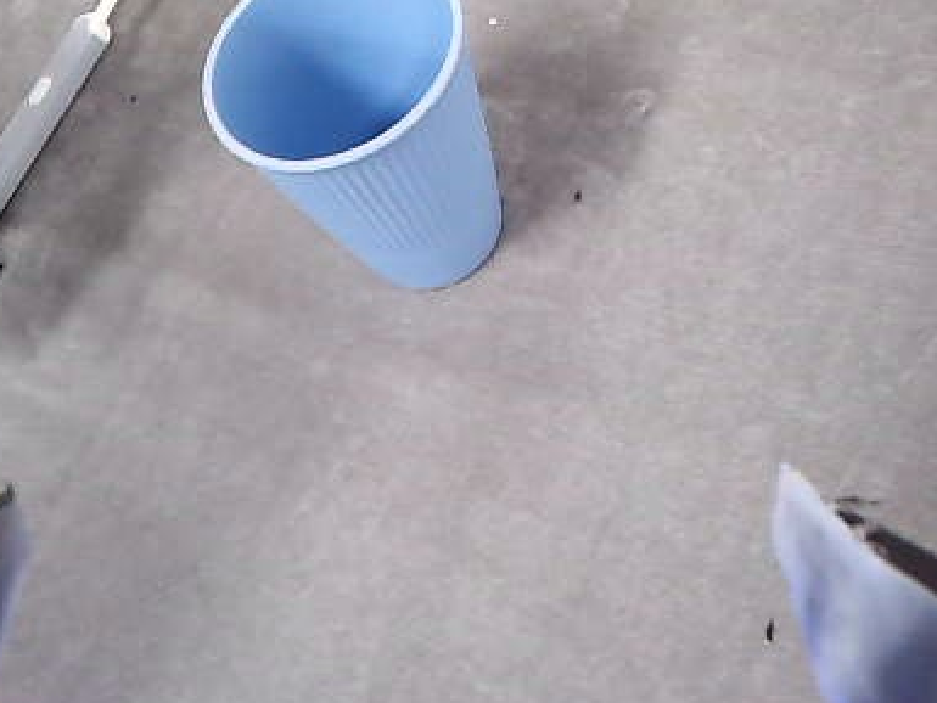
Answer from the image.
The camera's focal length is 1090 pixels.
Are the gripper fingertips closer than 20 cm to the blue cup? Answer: no
